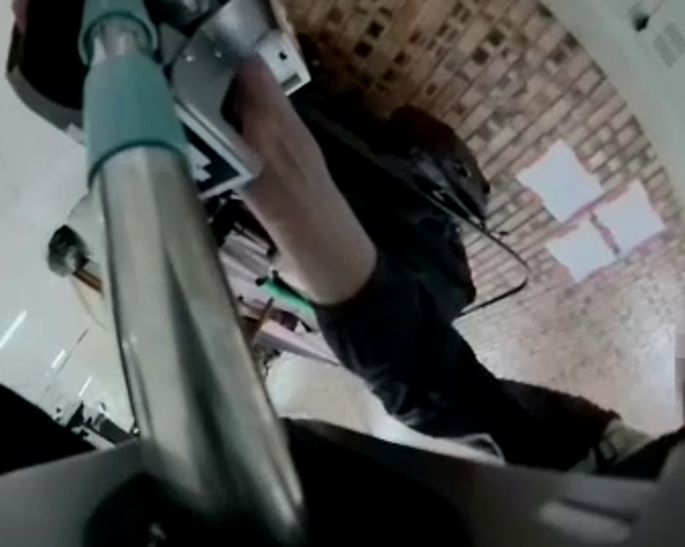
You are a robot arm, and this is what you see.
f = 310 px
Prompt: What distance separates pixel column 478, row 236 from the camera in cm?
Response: 119.5

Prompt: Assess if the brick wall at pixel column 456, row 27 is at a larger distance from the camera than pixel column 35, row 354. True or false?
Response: false

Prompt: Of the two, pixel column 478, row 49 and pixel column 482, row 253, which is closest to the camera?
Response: pixel column 478, row 49

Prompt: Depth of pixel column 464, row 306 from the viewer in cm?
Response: 110.9

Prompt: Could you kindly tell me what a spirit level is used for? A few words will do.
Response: Checking whether a surface is level

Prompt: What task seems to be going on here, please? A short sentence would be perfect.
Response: Someone seems to be holding or adjusting a piece of equipment, though the exact task isn't clear.

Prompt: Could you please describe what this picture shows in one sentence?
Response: A tilted, blurry indoor view shows a metal tube with teal fittings in front of a person in dark clothing with a bare forearm, with a brick-patterned surface and white sheets behind them.

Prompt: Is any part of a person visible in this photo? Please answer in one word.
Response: Yes

